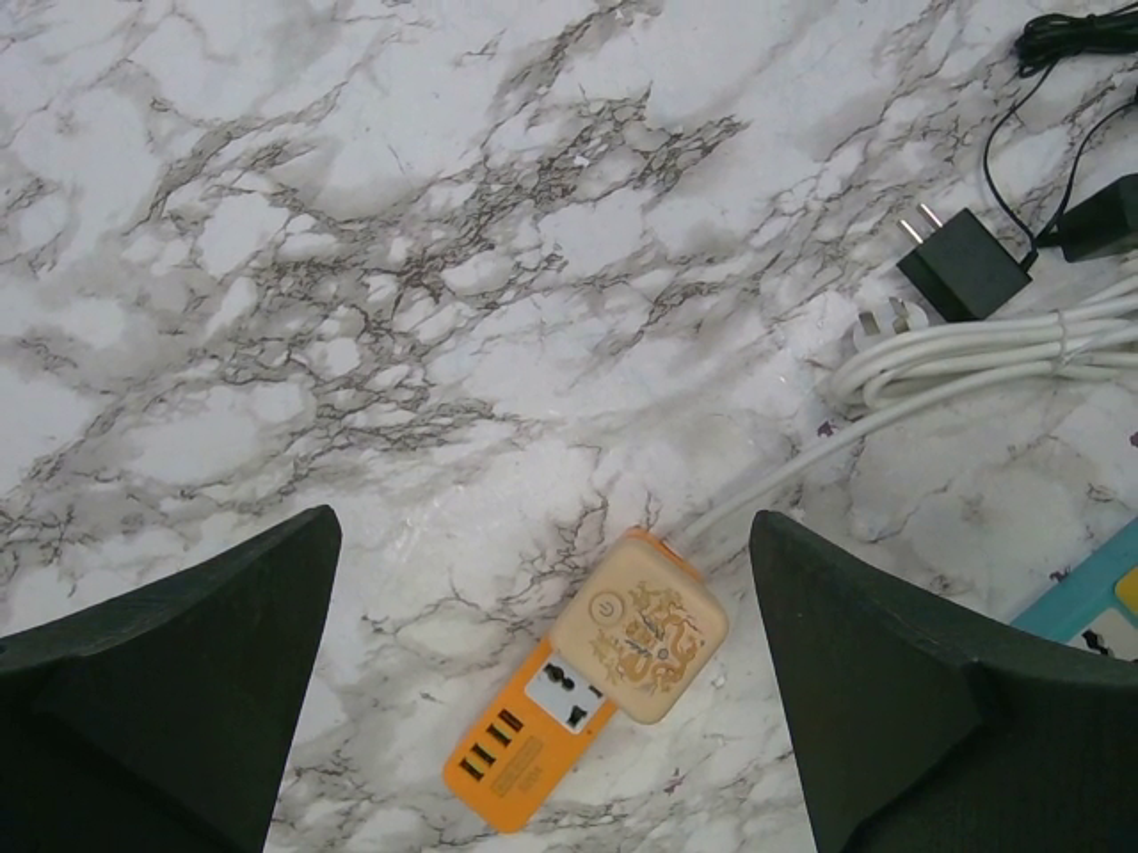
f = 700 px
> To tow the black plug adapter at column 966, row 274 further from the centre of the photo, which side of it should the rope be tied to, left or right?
Right
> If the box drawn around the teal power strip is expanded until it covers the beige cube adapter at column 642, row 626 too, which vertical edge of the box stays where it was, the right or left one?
Right
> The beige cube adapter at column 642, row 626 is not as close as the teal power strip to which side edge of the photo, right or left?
Right
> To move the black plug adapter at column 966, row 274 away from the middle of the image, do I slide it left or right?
Right
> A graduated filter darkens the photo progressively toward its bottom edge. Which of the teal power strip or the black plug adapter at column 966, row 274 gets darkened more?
The teal power strip
